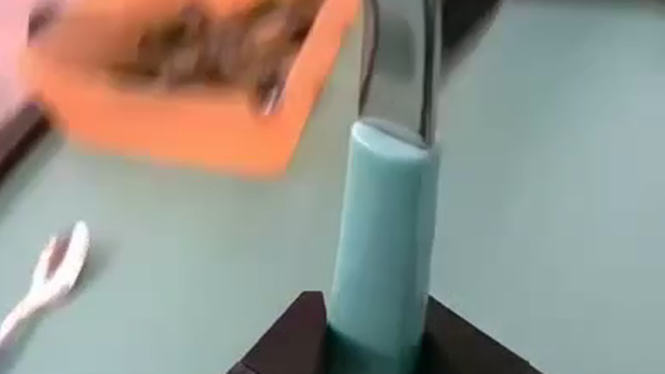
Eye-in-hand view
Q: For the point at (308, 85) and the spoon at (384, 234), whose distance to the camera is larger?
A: the point at (308, 85)
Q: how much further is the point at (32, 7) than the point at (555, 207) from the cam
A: approx. 1869 mm
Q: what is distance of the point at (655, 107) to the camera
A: approx. 380 mm
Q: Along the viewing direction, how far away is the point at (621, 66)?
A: approx. 409 mm
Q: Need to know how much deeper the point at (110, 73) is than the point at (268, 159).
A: approx. 84 mm
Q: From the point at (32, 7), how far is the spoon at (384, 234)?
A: approx. 2548 mm
